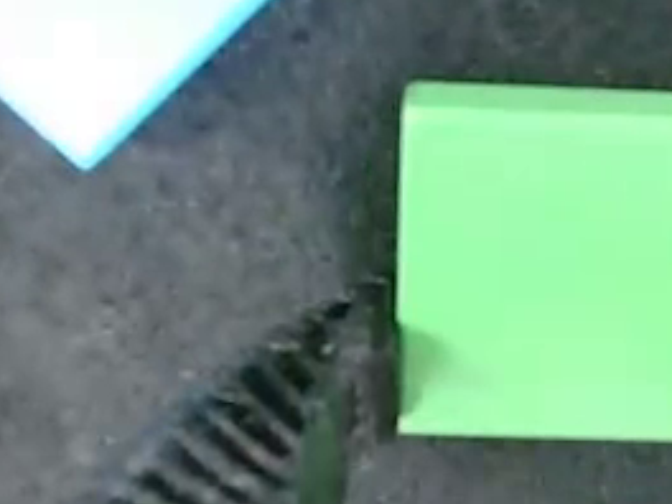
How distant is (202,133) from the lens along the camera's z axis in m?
0.114

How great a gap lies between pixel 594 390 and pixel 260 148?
0.132 feet

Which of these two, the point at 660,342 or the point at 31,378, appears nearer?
the point at 660,342

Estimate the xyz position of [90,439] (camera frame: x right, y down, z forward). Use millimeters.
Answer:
(-26, 20, 132)

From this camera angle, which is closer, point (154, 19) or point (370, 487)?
point (154, 19)

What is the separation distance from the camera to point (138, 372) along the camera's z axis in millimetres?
127

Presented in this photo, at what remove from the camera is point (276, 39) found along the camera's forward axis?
10.9 cm

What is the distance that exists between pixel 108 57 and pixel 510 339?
4.5cm

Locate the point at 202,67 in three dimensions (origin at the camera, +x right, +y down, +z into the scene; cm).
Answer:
(-1.3, -1.8, 11.1)

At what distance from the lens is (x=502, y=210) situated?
4.07 inches

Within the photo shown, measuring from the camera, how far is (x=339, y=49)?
0.109 m

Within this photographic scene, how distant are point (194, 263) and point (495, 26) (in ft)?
0.129

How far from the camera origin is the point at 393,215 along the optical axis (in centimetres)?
11.6

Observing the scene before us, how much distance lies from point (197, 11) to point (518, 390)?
47 mm

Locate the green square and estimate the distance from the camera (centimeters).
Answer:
(589,260), 10.5 centimeters

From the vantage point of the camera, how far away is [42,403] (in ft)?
0.428

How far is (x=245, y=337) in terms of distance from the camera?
12.4cm

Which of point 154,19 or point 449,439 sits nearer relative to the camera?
point 154,19
